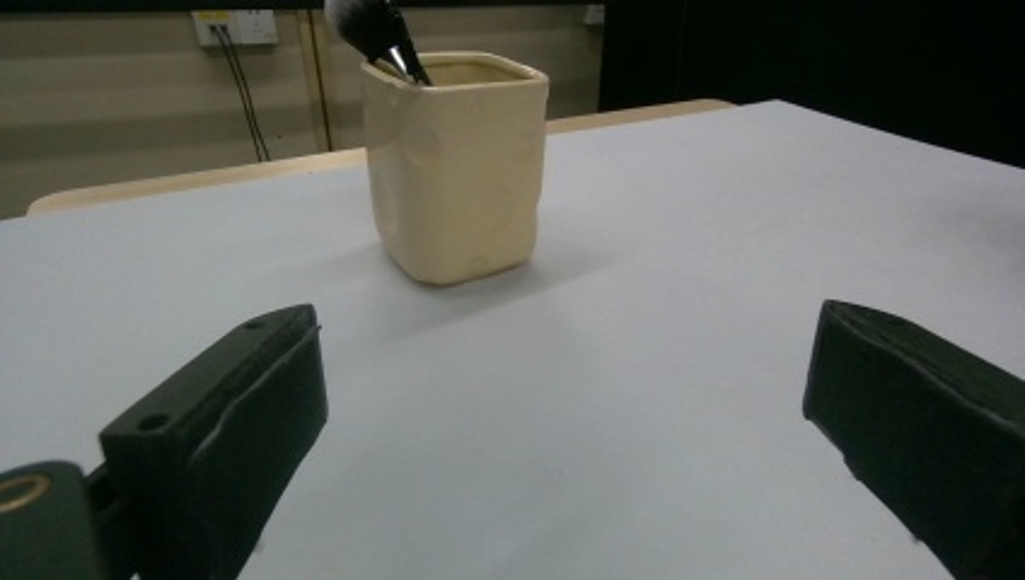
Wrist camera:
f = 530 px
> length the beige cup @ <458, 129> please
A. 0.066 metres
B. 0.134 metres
B
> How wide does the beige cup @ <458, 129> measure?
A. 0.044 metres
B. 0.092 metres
B
